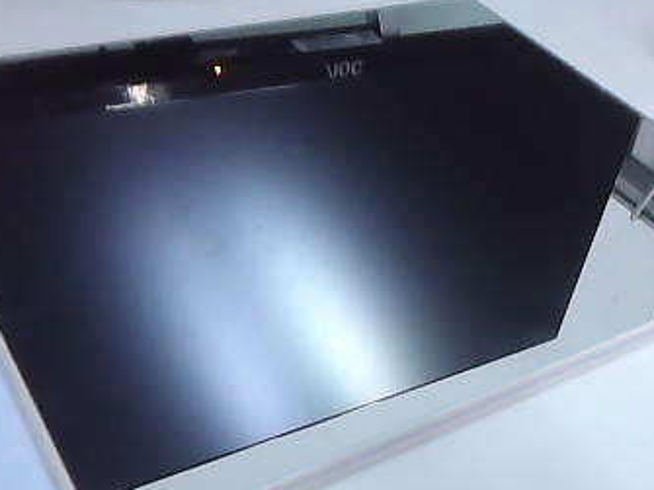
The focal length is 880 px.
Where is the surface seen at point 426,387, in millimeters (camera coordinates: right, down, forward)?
(24, 34, 211)

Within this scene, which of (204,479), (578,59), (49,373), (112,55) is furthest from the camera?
(578,59)

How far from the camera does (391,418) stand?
20.2cm

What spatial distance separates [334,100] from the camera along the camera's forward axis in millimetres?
320

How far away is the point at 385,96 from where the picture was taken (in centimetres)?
32.6

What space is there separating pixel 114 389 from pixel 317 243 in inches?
2.90

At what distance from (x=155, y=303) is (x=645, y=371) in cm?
12.6

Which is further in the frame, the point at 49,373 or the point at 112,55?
the point at 112,55

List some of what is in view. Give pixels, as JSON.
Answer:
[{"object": "mirror", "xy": [274, 229]}]

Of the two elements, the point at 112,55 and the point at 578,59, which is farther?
the point at 578,59

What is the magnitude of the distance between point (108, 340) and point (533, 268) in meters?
0.117

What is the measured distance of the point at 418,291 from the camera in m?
0.239

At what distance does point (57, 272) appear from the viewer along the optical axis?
23.4 cm

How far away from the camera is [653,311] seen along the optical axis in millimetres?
240

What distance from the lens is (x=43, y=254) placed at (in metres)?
0.239

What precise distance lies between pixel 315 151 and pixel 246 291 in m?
0.074

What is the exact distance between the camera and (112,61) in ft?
1.074

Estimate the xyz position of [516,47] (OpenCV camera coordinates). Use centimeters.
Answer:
(7.9, -8.2, 36.9)
